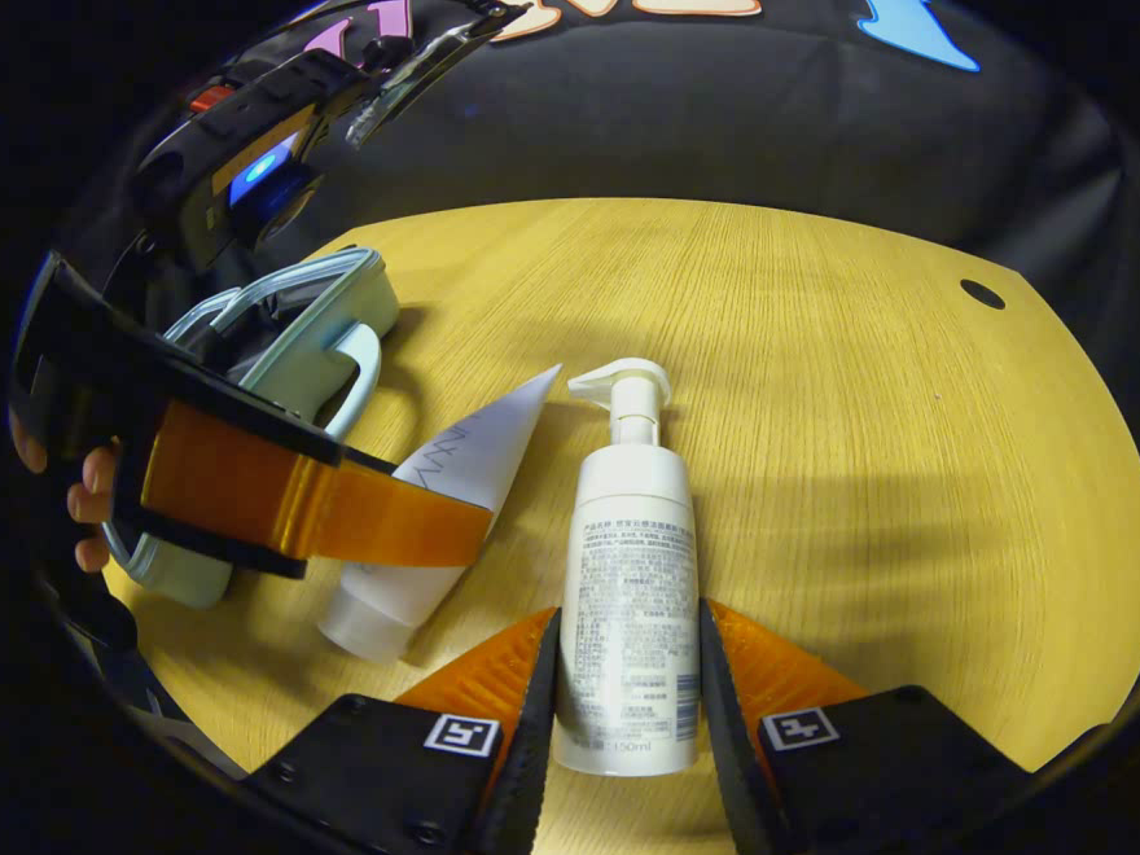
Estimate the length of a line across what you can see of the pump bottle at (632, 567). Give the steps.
True size ≈ 4.2 cm
Edges: (566, 564), (698, 571)
Size in the image = √((698 − 566)² + (571 − 564)²) = 132 px
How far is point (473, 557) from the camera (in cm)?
14.1
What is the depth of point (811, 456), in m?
0.182
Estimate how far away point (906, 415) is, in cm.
19.4
